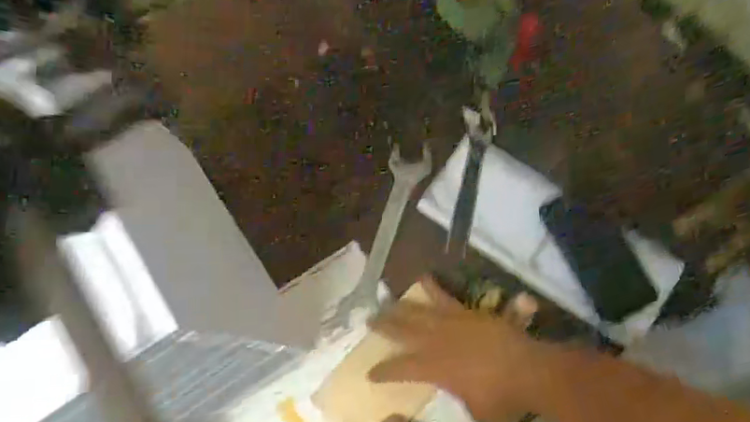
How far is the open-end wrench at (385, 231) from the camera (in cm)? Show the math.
Edge pixels: (399, 148), (326, 333)
True size across the line of sight: about 24.6 cm
Size in pixels = sqrt((399 - 326)^2 + (333 - 148)^2) = 199 px
Focal length: about 580 px
Distance from the camera = focal length * true size / size in pixels = 580 * 24.6 / 199 = 71.7 cm
